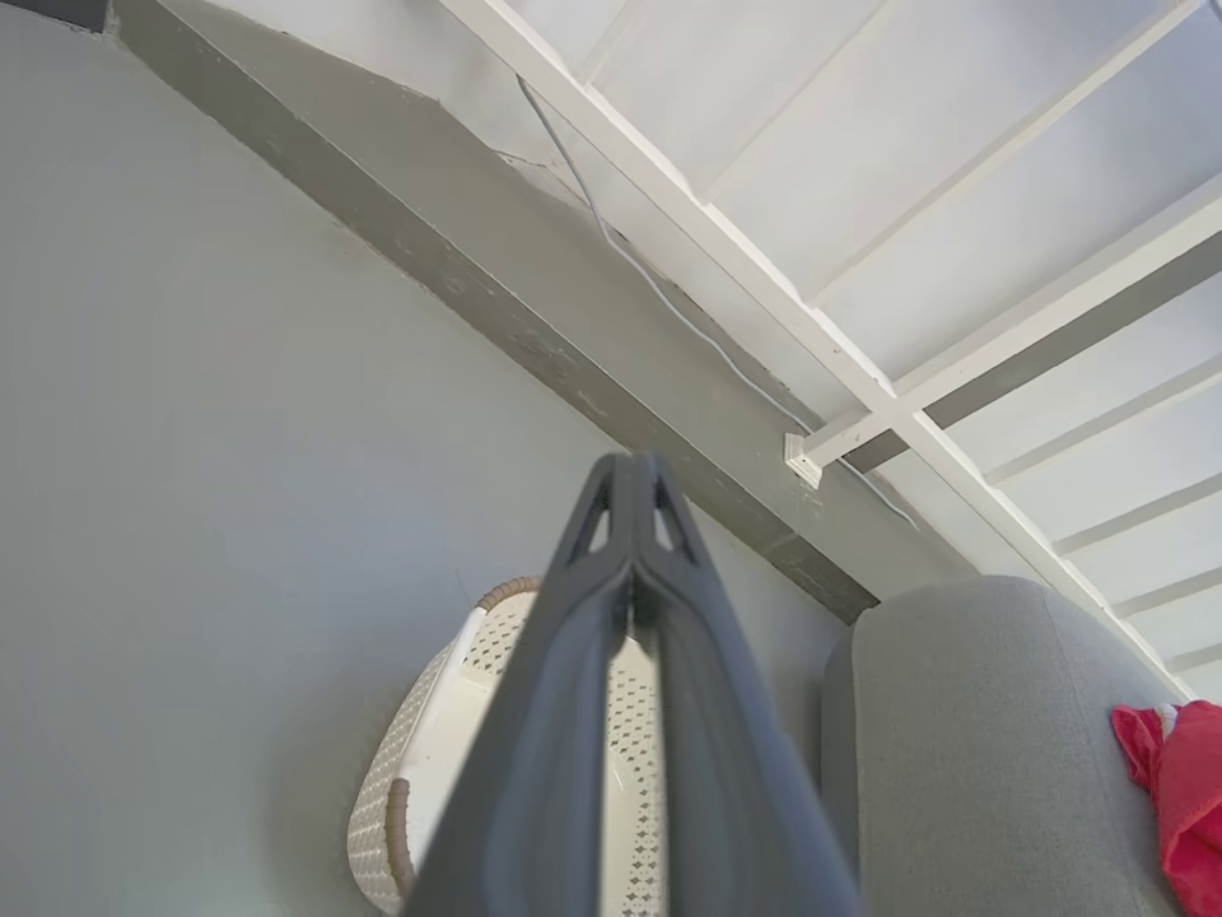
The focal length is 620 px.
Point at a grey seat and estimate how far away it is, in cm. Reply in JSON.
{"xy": [990, 813], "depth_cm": 50.3}
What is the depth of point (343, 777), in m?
0.44
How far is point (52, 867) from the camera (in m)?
0.33
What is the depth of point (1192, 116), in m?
0.77
